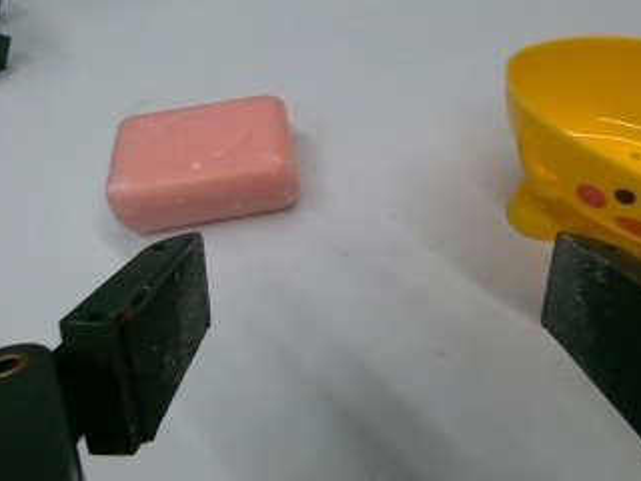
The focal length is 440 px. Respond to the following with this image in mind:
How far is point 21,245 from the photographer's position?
0.198 meters

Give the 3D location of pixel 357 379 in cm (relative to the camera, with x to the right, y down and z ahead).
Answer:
(1.3, 4.8, 15.0)

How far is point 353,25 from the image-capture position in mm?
278

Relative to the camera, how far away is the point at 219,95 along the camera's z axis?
248 millimetres

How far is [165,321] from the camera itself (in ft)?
0.257

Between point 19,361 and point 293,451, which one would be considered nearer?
point 19,361

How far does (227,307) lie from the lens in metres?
0.171

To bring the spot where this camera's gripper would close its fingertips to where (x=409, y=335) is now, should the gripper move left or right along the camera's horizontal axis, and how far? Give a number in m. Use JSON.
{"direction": "right", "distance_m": 0.019}

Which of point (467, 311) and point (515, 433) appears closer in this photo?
point (515, 433)

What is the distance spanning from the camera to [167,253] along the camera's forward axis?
0.087 meters

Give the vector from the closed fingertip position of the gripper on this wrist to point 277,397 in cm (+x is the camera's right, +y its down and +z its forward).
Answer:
(-2.8, 4.7, 3.8)

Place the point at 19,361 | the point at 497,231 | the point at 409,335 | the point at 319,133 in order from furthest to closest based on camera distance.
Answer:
the point at 319,133 → the point at 497,231 → the point at 409,335 → the point at 19,361

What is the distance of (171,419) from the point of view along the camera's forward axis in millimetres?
149

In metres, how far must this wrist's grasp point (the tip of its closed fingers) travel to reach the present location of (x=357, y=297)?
0.058

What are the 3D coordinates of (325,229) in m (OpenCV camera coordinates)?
(0.002, -0.005, 0.188)

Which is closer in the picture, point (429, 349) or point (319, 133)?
point (429, 349)

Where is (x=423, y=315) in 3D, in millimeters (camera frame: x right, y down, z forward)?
(39, 28, 161)

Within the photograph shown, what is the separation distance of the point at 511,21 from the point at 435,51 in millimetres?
58

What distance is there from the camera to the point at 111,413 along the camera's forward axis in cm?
6.7

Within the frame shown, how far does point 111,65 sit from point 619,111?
0.277 metres

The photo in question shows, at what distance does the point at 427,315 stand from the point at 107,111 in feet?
0.684

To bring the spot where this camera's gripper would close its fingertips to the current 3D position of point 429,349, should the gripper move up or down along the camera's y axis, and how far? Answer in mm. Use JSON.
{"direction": "down", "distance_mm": 33}

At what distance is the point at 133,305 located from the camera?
70mm

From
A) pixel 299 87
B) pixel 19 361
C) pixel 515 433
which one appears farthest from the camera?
pixel 299 87

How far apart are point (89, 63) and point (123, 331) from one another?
272 millimetres

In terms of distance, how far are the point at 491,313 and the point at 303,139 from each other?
0.405 ft
